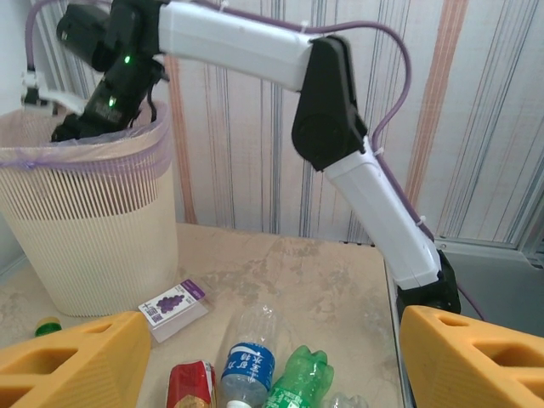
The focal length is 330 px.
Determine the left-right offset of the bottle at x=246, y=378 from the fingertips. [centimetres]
2.8 cm left
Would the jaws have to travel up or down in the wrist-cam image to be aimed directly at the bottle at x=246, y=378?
Down
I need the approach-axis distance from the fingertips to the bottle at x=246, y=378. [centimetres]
19.1 cm
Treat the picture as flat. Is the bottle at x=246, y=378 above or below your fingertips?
Below
